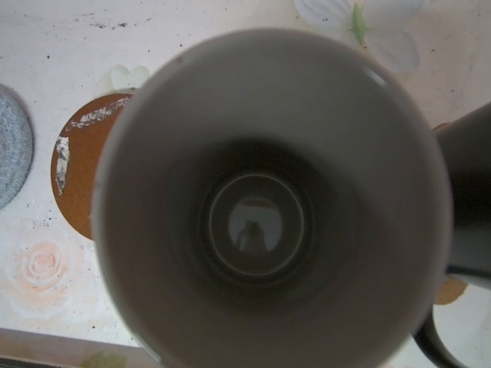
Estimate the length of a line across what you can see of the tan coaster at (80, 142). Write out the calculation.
True size ≈ 9.3 cm
Opposite edges: (65, 218), (101, 97)
Size in the image = √((101 − 65)² + (218 − 97)²) = 126 px
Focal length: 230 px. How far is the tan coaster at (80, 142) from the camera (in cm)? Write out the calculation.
Depth = focal length × true size / size in the image = 230 × 9.3 / 126 = 17.0 cm
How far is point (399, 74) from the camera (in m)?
0.178
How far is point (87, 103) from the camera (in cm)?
19.7
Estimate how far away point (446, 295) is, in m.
0.163
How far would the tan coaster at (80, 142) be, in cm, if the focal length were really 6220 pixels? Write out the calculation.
Depth = focal length × true size / size in the image = 6220 × 9.3 / 126 = 459.1 cm
